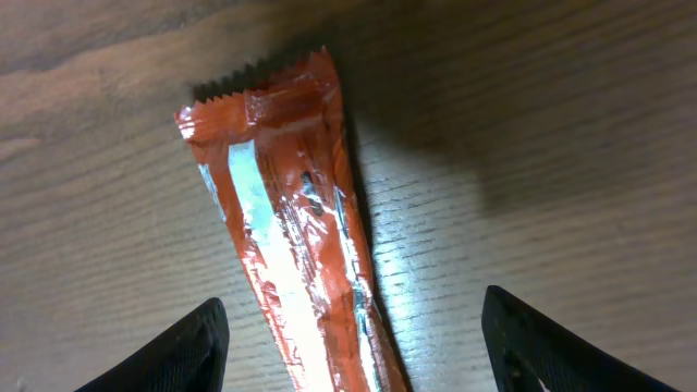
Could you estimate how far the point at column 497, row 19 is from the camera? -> The camera is 97 mm from the point at column 497, row 19.
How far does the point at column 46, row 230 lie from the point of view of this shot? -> Roughly 139 mm from the viewpoint.
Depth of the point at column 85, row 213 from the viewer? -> That's 134 mm.
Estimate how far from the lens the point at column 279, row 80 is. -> Roughly 103 mm from the viewpoint.
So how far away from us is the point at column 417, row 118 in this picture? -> I'd say 109 mm.
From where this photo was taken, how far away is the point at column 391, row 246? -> That's 126 mm.
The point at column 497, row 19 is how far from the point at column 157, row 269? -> Somewhere around 147 mm.
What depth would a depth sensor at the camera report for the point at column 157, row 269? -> 140 mm.
